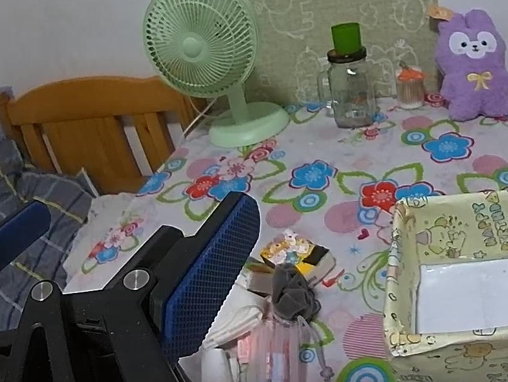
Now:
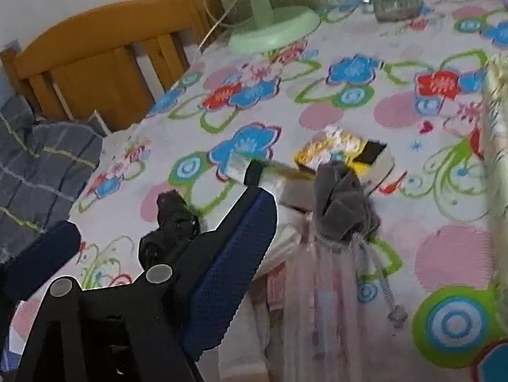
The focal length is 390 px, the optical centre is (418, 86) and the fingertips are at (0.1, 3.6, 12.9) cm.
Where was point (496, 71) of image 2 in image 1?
[403, 211]
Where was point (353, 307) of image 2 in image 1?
[296, 365]
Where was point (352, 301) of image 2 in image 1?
[296, 361]
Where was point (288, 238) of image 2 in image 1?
[254, 315]
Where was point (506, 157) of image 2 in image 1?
[388, 282]
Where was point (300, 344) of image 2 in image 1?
out of view
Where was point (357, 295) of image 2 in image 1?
[299, 357]
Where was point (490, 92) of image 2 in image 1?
[391, 230]
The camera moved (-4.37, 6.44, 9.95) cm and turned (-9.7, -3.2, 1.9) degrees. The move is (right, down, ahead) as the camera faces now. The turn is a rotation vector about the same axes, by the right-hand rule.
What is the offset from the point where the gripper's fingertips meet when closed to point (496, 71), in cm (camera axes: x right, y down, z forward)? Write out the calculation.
Match in image 1: (403, 211)
Lens distortion: too large to triangulate
Depth: about 25.6 cm
Right of the camera = (x - centre x) * depth / focal length = (496 - 418) * 25.6 / 390 = 5.1 cm
Down from the camera = (y - centre y) * depth / focal length = (71 - 86) * 25.6 / 390 = -1.0 cm
From the fingertips = (right, down, depth) - fingertips = (5.1, -1.0, 25.6) - (0.1, 3.6, 12.9) = (5.0, -4.6, 12.7) cm
Between the fingers? no
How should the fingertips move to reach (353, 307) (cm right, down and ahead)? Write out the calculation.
Match in image 1: (296, 365)
Lens distortion: too large to triangulate
Depth: about 19.8 cm
Right of the camera: about -3.8 cm
Down from the camera: about 12.8 cm
From the fingertips = (right, down, depth) - fingertips = (-3.8, 12.8, 19.8) - (0.1, 3.6, 12.9) = (-3.9, 9.2, 6.9) cm
Between the fingers? no
